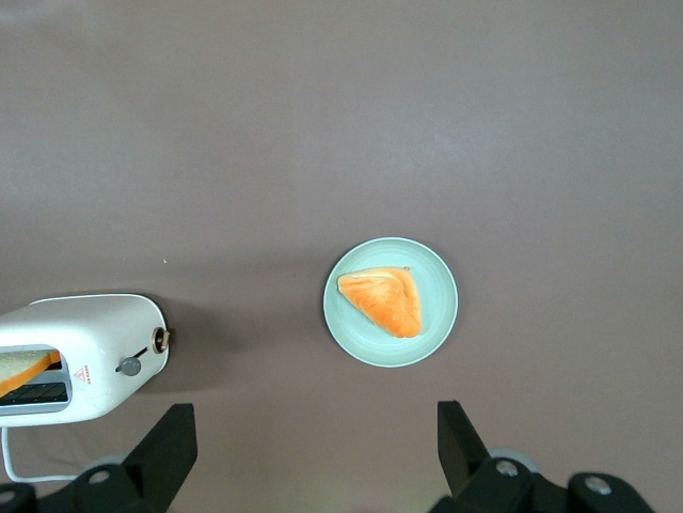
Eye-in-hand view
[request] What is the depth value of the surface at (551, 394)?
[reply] Roughly 25.8 inches.
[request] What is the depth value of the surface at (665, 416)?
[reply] Roughly 25.8 inches.
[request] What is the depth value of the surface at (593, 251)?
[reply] Roughly 24.4 inches.
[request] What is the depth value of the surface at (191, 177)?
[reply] Roughly 24.3 inches.
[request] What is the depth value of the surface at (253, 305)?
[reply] Roughly 25.3 inches.
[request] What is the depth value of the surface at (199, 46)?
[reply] Roughly 23.2 inches.
